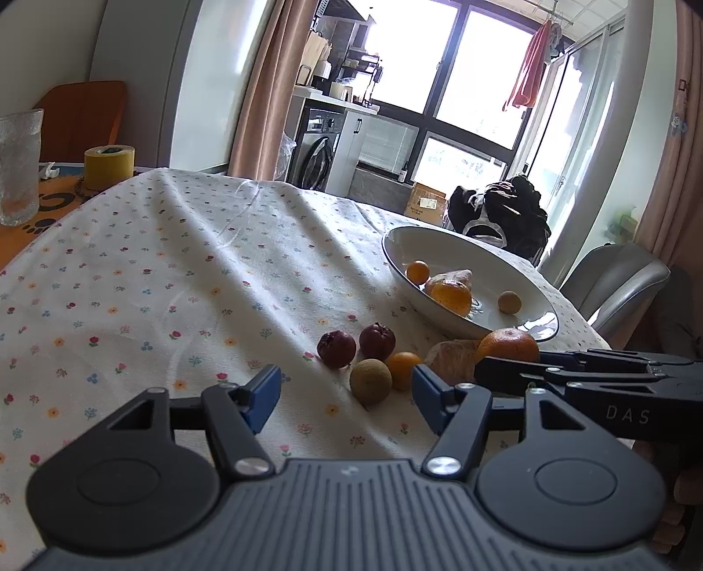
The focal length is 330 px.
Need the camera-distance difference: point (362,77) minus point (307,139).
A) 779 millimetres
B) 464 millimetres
A

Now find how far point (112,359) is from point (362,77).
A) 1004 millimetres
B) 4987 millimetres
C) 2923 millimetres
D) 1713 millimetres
C

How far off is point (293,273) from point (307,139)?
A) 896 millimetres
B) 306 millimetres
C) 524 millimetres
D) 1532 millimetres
D

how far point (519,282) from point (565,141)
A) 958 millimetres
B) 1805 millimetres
B

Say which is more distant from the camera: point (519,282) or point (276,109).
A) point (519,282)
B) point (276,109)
B

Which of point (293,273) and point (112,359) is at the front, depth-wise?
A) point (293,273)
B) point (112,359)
B

